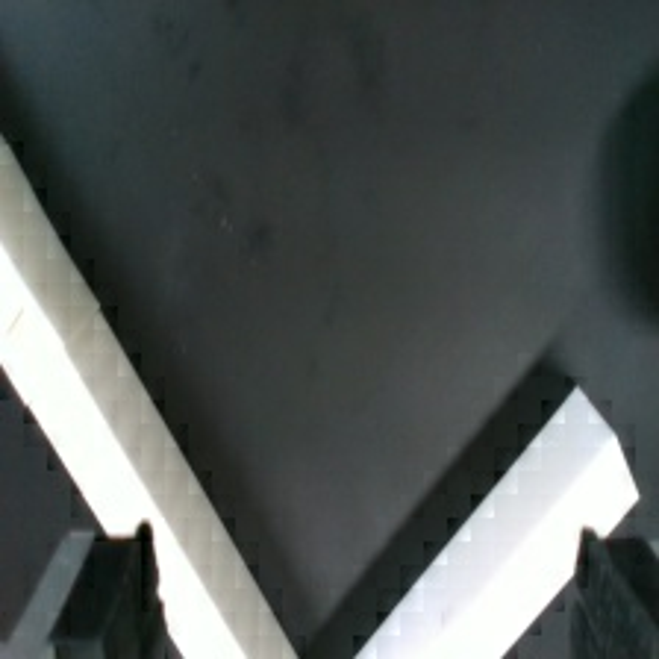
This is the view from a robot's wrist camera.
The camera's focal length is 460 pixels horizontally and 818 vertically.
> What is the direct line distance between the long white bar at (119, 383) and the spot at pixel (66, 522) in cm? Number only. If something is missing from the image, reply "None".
5.6
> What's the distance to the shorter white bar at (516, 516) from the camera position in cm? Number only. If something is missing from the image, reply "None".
20.2
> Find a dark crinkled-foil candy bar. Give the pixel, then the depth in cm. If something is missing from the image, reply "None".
None
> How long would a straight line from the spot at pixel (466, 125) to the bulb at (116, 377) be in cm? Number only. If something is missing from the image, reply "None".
None
